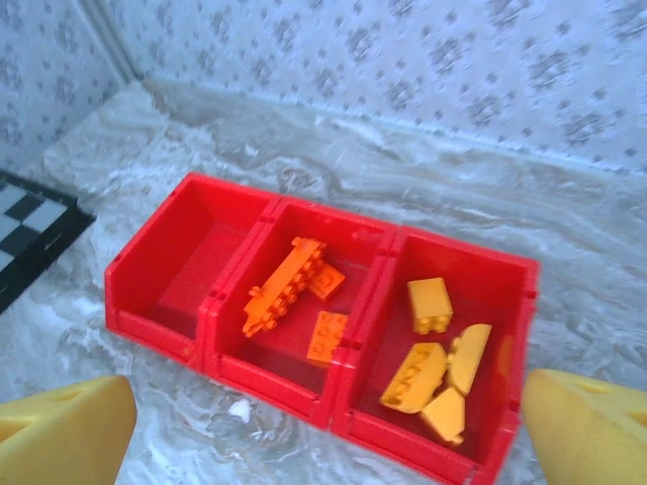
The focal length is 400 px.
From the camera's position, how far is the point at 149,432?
35.3 cm

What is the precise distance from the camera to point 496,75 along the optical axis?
469mm

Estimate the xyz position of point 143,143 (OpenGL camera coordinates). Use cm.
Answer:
(-28.5, 15.5, -61.5)

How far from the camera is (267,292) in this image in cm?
36.9

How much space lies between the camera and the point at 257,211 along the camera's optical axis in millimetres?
428

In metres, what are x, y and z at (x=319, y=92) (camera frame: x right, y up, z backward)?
(-0.008, 0.234, -0.612)

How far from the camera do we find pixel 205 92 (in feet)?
2.243

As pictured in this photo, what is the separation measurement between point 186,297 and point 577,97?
495 millimetres

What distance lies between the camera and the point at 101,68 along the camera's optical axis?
73.1 centimetres

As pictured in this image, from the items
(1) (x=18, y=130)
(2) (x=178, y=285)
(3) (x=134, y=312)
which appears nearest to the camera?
(3) (x=134, y=312)

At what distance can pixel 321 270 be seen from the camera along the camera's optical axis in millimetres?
411

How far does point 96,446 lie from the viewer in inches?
3.14

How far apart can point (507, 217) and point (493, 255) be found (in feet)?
0.464

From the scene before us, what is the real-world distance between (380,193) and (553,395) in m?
0.422

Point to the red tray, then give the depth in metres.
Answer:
[268,382], 0.324 metres

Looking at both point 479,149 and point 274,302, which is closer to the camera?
point 274,302

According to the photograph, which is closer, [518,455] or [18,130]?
[518,455]

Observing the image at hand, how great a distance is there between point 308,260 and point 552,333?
0.780ft
